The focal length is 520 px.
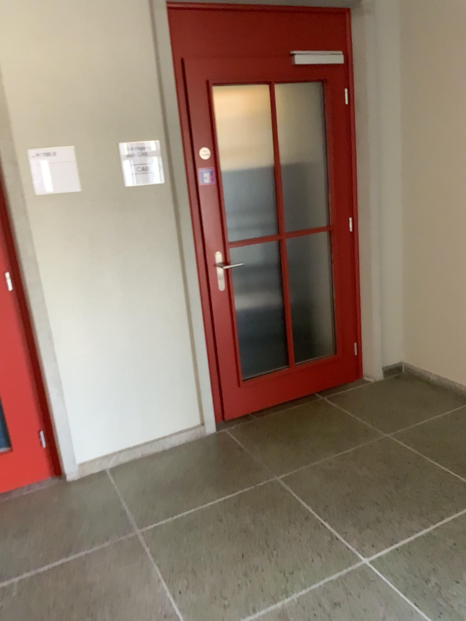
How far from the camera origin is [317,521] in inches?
89.7

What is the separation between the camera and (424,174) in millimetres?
3264

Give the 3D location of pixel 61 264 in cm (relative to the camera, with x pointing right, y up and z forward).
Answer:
(-86, 20, 262)

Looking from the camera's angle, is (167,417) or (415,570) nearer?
(415,570)

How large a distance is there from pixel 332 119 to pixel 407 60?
0.57 metres

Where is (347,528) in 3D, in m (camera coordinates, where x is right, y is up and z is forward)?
(0.49, -0.96, 2.21)

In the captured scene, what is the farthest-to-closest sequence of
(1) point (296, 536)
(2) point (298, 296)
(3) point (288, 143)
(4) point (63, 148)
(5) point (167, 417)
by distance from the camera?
1. (2) point (298, 296)
2. (3) point (288, 143)
3. (5) point (167, 417)
4. (4) point (63, 148)
5. (1) point (296, 536)

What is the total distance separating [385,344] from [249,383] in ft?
3.48

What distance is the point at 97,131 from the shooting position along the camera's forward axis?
8.45 ft

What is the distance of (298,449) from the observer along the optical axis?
113 inches

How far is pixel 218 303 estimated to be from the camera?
3104mm

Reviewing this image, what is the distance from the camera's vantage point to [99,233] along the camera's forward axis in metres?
2.68

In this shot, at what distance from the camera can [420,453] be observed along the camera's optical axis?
2.71 metres

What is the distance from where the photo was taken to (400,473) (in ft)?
8.43

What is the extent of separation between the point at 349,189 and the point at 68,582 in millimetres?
2648

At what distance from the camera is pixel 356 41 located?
309cm

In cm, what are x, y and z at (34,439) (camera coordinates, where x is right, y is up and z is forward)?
(-106, -73, 279)

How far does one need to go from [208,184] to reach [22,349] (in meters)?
1.34

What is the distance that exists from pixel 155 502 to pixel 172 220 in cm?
145

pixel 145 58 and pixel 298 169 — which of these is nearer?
pixel 145 58

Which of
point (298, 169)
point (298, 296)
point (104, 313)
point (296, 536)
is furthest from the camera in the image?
point (298, 296)

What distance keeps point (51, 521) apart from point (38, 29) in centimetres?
228
